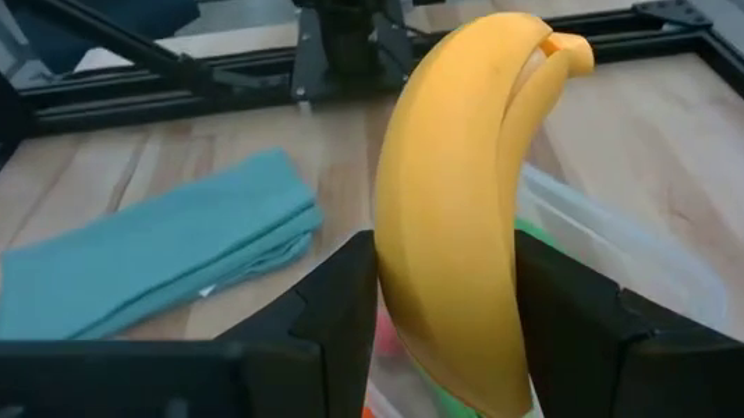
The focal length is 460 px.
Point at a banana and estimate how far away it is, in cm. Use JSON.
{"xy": [478, 96], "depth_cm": 9.3}
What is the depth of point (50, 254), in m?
0.34
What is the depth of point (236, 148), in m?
0.44
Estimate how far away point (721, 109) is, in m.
0.42
